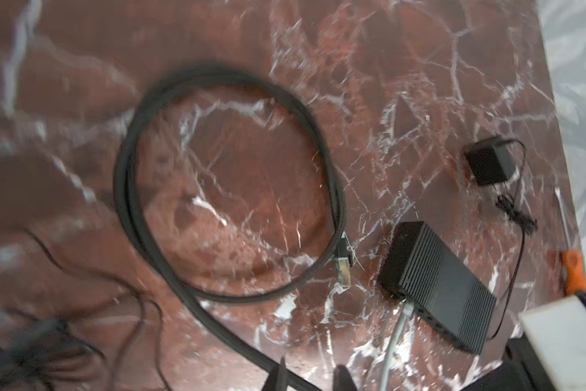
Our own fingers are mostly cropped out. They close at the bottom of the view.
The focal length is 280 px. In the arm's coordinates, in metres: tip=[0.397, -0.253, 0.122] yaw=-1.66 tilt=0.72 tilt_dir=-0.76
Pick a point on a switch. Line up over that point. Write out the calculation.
Switch: at (435, 286)
Spot straight below the gripper: (226, 312)
Gap right in the image ≈ 0.190 m
Gap up in the image ≈ 0.009 m
Image right, in the arm's axes = (cos(yaw), sin(yaw)) = (cos(-1.66), sin(-1.66)) = (-0.089, -0.996)
Image up, in the arm's axes = (-sin(yaw), cos(yaw)) = (0.996, -0.089)
Move = gap right × image right + gap up × image up = 0.190 × (-0.089, -0.996) + 0.009 × (0.996, -0.089) = (-0.008, -0.190) m
New position = tip + move = (0.397, -0.253) + (-0.008, -0.190) = (0.389, -0.443) m
Length of the move = √((-0.008)² + (-0.190)²) = 0.190 m
Lined up to begin with (within 0.02 m)? 0.190 ≥ 0.02, so no
